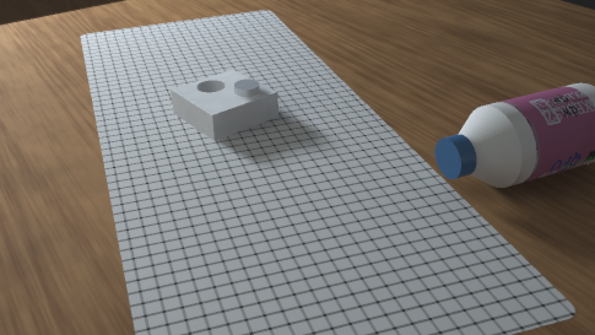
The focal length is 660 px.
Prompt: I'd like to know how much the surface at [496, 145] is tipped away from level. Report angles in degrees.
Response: 60 degrees

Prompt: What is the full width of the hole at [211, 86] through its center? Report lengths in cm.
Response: 3 cm

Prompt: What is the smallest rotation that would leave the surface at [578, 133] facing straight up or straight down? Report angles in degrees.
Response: 65 degrees

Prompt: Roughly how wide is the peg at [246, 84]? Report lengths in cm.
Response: 2 cm

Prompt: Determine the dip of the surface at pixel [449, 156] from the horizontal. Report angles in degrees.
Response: 90 degrees

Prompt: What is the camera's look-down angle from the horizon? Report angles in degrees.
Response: 32 degrees

